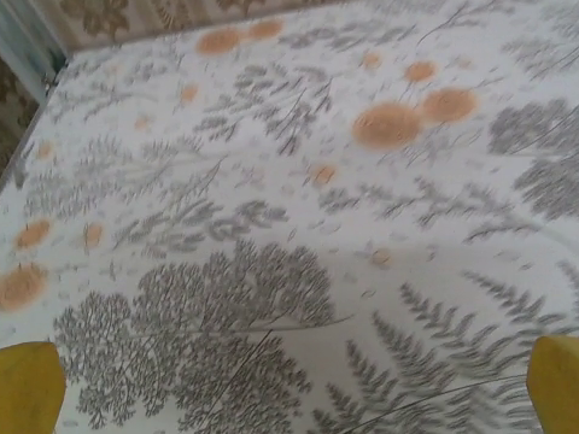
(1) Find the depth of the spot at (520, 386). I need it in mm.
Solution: 192 mm.
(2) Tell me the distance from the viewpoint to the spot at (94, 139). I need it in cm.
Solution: Depth: 35.0 cm.
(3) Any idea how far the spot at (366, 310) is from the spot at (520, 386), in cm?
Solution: My estimate is 7.0 cm.
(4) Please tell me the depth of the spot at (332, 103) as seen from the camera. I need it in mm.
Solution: Depth: 316 mm.
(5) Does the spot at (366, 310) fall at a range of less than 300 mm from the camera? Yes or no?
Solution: Yes
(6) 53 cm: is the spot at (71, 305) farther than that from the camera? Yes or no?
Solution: No
